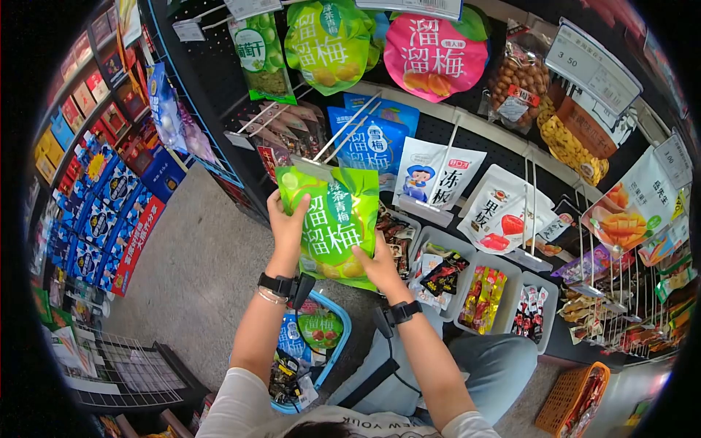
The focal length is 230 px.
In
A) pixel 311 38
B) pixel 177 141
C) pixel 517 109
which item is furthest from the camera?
pixel 177 141

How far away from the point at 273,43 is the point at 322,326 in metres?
0.80

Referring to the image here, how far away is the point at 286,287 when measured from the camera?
1.183 ft

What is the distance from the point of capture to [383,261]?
0.40 metres

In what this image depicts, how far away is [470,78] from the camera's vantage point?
0.870 ft

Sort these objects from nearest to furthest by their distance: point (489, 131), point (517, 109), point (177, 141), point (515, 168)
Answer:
1. point (517, 109)
2. point (177, 141)
3. point (489, 131)
4. point (515, 168)

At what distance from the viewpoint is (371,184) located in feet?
1.19

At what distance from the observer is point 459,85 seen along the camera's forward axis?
282 millimetres

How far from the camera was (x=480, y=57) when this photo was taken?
0.756ft

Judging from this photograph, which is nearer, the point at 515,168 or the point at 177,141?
the point at 177,141

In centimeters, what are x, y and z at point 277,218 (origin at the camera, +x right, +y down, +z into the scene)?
(-15.9, -0.2, 38.3)

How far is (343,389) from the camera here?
45.1 cm

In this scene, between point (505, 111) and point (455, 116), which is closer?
point (505, 111)

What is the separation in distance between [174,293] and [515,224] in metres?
1.56

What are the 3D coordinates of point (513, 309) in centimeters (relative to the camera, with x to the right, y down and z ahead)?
(57.1, 35.1, 68.5)

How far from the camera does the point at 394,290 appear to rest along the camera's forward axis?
377mm

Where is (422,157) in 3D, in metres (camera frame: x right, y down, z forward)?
(0.114, -0.126, 0.437)

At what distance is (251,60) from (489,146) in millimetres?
583

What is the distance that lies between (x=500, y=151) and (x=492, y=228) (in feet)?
0.65

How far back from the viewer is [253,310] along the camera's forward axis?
12.80 inches

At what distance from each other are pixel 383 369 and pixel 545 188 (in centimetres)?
60.2

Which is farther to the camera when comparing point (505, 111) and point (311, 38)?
point (505, 111)

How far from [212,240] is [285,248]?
100.5cm
